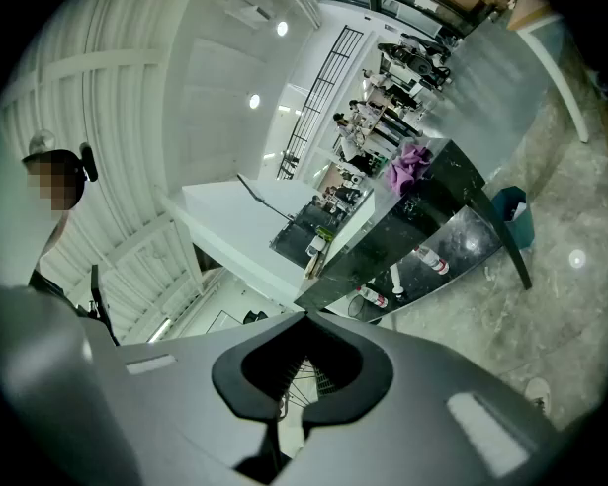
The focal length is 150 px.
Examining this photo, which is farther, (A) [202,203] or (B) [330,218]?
(B) [330,218]

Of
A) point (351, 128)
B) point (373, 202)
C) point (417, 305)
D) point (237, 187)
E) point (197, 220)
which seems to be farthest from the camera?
point (237, 187)

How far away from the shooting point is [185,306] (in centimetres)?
335.3

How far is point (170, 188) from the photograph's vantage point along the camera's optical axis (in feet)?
4.30

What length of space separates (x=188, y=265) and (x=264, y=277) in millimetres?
2140

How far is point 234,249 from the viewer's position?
1342 mm

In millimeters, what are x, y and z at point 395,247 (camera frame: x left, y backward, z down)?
(-273, -403, 14)

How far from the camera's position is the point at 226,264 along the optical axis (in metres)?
2.32

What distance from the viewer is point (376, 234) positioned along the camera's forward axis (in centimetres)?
40.7

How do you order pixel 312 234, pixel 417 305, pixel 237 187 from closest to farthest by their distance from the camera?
pixel 417 305 → pixel 312 234 → pixel 237 187

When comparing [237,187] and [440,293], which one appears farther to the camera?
[237,187]

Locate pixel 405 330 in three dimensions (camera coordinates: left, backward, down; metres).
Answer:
(-0.759, -0.902, 0.661)

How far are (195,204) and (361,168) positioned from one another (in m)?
3.95

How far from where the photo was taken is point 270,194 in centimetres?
353.6

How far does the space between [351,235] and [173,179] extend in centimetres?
191.4

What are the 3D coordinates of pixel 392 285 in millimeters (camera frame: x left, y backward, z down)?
(-555, -838, 272)

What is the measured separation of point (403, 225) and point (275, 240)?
1.58 meters

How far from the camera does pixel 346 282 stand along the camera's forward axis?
1.914 ft

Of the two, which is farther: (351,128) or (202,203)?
(351,128)

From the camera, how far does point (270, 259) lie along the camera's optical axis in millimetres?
1432

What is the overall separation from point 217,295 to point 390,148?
5713mm

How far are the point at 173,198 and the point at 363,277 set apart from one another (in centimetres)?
202.5

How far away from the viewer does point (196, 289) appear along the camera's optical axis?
354.8cm
